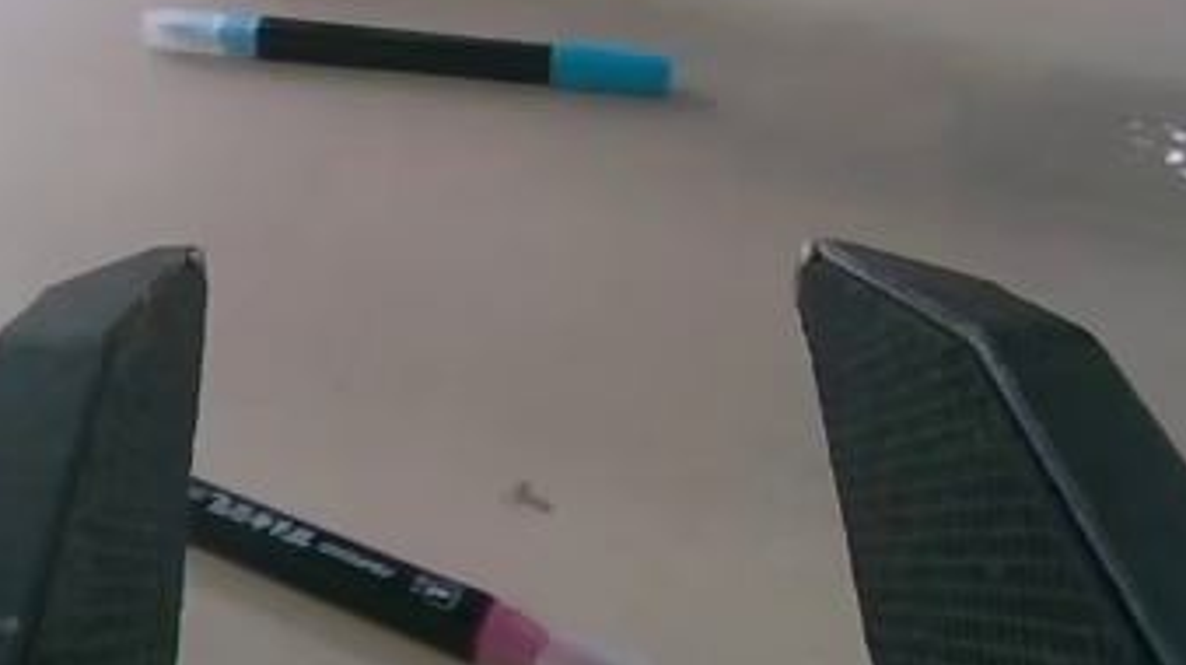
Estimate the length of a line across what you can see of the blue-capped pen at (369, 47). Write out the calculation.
Real size ≈ 14.3 cm
Edges: (144, 27), (670, 75)
Size in pixels = √((670 - 144)² + (75 - 27)²) = 528 px
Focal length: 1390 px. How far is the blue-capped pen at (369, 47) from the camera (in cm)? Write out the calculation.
Depth = focal length · real size / size in pixels = 1390 · 14.3 / 528 = 37.6 cm
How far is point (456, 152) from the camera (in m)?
0.346
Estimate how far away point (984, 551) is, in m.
0.074
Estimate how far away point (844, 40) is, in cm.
38.8
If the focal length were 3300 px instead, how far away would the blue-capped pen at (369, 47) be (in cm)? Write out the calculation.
Depth = focal length · real size / size in pixels = 3300 · 14.3 / 528 = 89.4 cm
